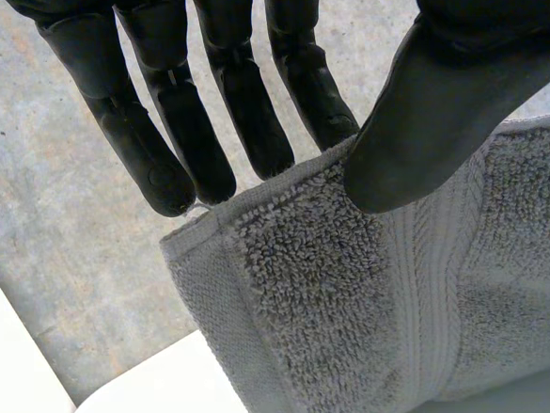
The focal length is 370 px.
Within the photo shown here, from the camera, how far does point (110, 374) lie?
66.6cm

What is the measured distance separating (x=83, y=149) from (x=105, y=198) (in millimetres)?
96

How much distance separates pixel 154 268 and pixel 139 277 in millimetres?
31

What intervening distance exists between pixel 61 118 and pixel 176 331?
438 mm

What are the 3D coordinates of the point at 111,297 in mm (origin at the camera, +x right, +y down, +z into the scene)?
(-297, 166, 667)

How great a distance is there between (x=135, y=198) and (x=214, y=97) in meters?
0.243

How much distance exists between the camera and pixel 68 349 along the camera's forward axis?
25.55 inches

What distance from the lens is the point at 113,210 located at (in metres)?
0.667

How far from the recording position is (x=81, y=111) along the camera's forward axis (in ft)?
2.143

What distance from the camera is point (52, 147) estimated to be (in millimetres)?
641

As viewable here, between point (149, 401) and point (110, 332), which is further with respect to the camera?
point (110, 332)

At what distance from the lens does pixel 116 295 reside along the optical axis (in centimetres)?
66.9

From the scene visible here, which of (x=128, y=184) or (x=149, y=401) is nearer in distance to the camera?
(x=149, y=401)

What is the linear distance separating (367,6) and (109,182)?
0.642 metres

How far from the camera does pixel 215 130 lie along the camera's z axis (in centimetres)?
71.3

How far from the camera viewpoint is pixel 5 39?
24.51 inches

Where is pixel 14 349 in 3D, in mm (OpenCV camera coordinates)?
(-402, 221, 563)

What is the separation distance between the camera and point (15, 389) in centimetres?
51.8

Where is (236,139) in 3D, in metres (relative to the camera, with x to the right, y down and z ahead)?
(-0.075, -0.130, 0.723)

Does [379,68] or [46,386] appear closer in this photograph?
[46,386]

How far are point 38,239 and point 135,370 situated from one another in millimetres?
288
